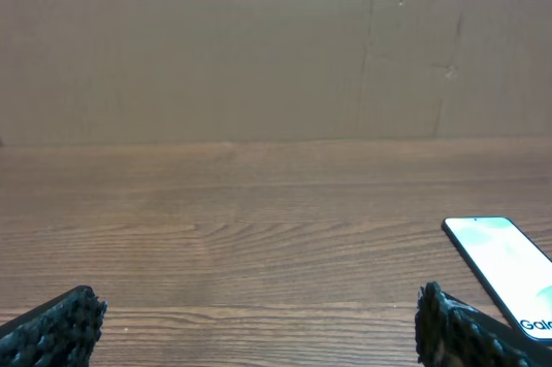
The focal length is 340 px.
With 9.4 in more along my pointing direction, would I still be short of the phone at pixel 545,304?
No
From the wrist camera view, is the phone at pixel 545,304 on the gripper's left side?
No
